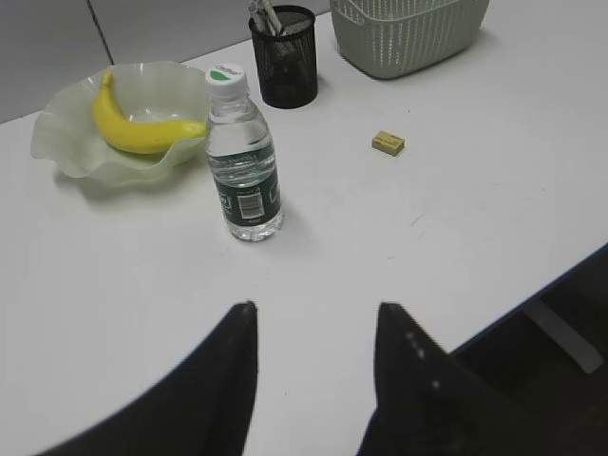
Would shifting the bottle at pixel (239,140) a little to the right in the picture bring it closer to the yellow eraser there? Yes.
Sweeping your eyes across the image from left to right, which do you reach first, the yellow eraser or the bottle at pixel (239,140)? The bottle.
